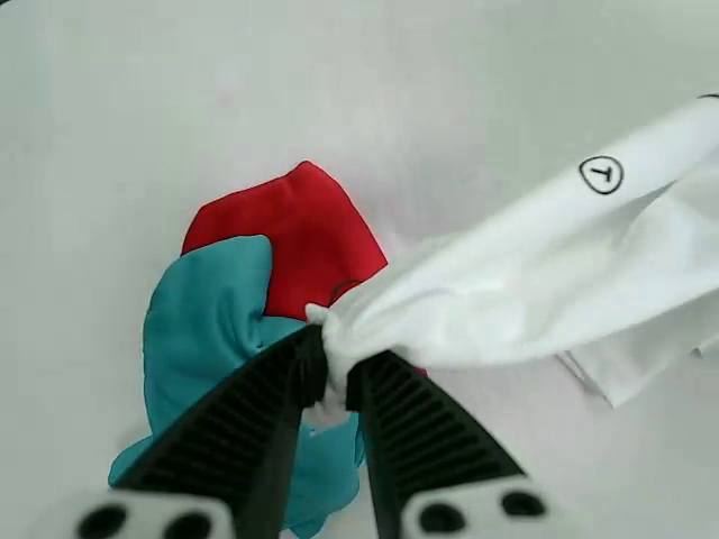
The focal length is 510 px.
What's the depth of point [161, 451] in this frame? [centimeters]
8.7 cm
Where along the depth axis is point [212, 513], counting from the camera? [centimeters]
7.2 cm
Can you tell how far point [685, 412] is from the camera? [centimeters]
25.2 cm
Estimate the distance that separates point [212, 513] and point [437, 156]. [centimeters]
25.2 cm
